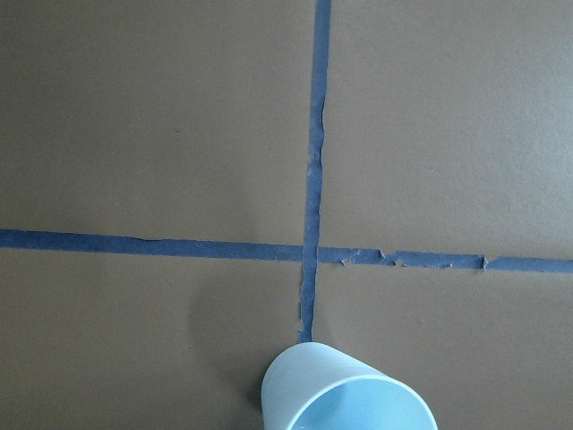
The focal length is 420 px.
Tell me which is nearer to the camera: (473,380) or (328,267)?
(328,267)

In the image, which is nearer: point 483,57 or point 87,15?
point 87,15

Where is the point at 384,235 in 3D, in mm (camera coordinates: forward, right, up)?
(269, 63, -11)

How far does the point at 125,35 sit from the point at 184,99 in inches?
1.83

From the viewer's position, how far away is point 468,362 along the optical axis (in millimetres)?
285

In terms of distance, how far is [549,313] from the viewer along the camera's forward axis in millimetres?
301

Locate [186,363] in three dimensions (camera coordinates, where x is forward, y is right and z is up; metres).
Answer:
(0.240, -0.058, -0.084)

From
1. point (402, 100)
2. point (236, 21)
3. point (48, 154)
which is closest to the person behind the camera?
point (48, 154)

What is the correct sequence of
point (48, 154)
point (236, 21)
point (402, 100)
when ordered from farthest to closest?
point (402, 100), point (236, 21), point (48, 154)

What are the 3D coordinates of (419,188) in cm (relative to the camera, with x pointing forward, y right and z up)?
(27.5, 8.7, 1.9)

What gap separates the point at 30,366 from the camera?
0.726 ft

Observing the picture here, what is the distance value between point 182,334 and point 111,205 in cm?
8.3

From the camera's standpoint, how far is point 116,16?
23.0 centimetres

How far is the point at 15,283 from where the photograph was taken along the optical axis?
8.63 inches

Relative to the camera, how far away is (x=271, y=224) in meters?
0.25

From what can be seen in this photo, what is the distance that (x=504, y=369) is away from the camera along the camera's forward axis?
29.2 cm

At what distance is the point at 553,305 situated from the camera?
0.30 meters

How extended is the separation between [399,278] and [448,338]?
5.5 cm

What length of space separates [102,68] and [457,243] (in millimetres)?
245

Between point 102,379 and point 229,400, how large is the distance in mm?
73

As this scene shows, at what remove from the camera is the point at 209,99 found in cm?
24.2

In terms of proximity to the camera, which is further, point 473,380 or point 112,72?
point 473,380

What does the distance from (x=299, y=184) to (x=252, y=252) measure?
5.0cm
